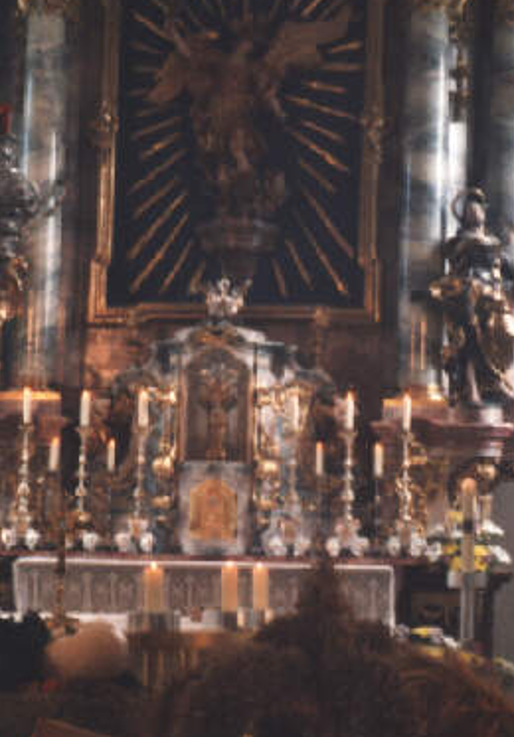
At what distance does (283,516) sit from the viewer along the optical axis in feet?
40.5

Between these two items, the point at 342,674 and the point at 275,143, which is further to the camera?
the point at 275,143

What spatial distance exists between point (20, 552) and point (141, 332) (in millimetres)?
2176

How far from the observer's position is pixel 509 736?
3374mm

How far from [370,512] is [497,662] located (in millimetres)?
3024

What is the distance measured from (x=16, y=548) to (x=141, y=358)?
5.88ft

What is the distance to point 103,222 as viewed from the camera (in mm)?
13544

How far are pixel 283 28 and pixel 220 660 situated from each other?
1072cm

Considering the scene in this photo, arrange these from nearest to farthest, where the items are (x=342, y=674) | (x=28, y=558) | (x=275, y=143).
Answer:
(x=342, y=674), (x=28, y=558), (x=275, y=143)

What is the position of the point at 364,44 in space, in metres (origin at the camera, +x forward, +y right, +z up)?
(13.56, 0.85, 2.57)

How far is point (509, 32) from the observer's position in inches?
527

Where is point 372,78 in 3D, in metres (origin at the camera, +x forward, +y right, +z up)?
(13.47, 0.91, 2.29)

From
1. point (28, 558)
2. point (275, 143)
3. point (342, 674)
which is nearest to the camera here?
point (342, 674)

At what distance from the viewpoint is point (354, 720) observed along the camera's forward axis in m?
3.29

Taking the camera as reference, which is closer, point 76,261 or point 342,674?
point 342,674

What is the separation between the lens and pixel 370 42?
44.3 feet

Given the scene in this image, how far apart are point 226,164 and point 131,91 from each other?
1.09 m

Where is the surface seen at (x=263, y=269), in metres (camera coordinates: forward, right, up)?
(13.40, 0.05, 0.77)

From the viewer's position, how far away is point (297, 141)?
13.5 m

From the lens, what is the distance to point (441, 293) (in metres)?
12.7

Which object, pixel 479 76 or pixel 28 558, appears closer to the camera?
pixel 28 558

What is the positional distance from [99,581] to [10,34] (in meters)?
4.86

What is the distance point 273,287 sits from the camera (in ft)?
43.8
